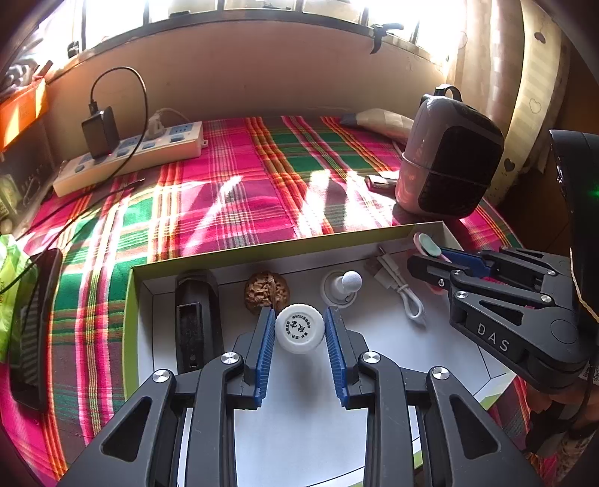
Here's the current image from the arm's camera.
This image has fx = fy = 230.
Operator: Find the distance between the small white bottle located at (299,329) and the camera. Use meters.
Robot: Depth: 0.115 m.
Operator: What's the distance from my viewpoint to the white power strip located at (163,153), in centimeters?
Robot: Maybe 23.2 cm.
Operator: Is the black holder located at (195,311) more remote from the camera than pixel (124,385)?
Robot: yes
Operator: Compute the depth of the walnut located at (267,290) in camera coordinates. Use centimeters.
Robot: Somewhere near 13.0 cm.
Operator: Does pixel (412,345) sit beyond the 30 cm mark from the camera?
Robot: no
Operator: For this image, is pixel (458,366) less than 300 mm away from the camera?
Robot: yes
